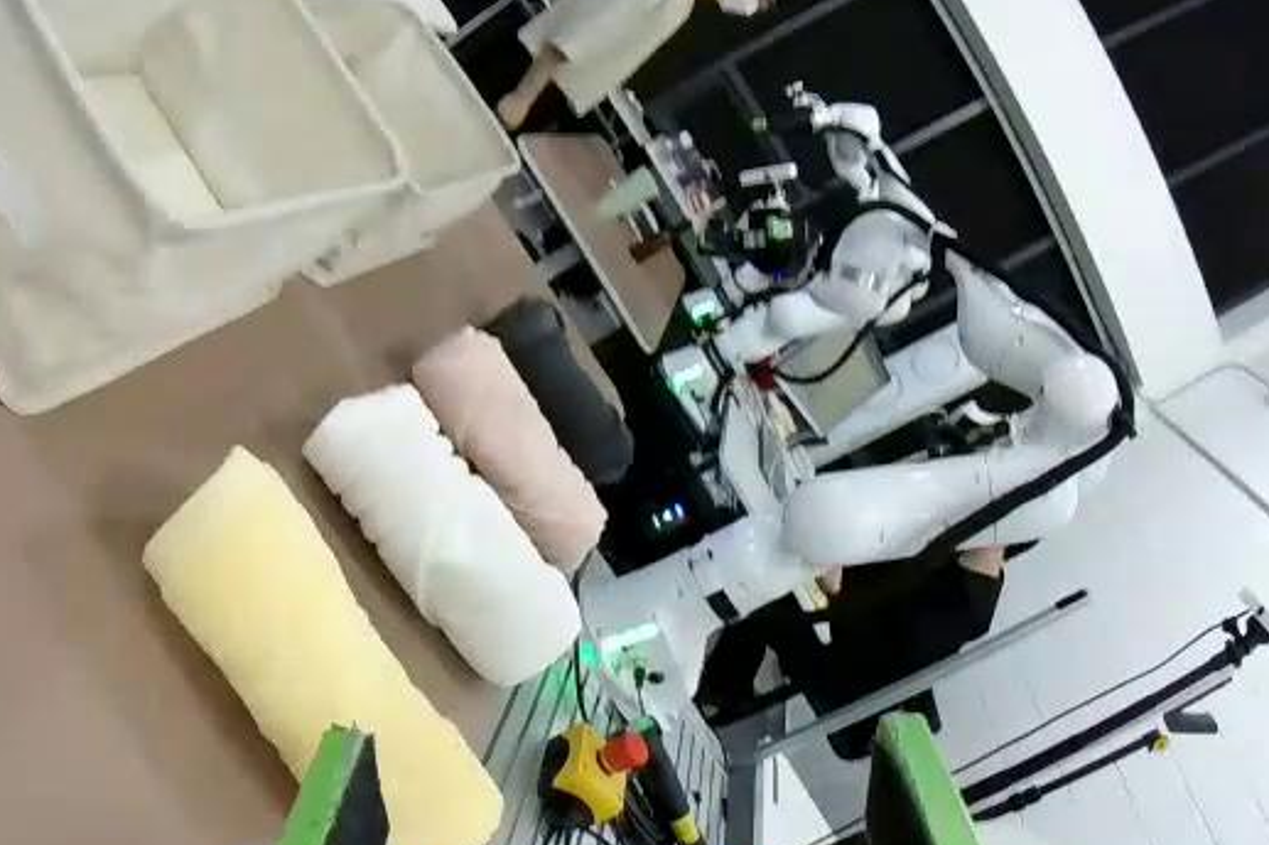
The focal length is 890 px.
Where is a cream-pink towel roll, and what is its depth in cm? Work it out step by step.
Position in the image: (472, 386)
Edges: (443, 343), (581, 558)
Span in the image = sqrt((581 - 443)^2 + (558 - 343)^2) = 255 px
True span: about 21.1 cm
Distance = focal length * true span / span in the image = 890 * 21.1 / 255 = 73.6 cm
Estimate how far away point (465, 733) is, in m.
0.555
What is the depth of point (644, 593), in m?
1.112
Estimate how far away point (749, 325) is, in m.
2.119
